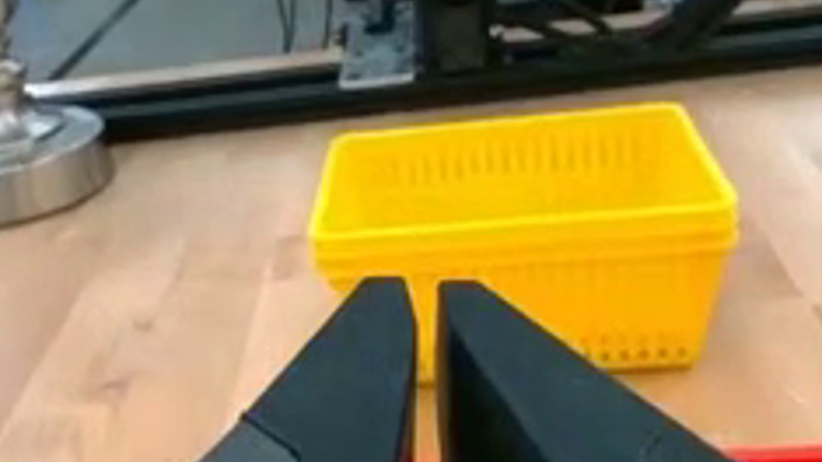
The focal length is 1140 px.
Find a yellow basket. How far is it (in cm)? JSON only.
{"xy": [561, 229], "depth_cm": 41.0}
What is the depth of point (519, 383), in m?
0.081
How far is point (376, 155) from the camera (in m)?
0.523
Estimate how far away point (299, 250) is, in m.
0.576
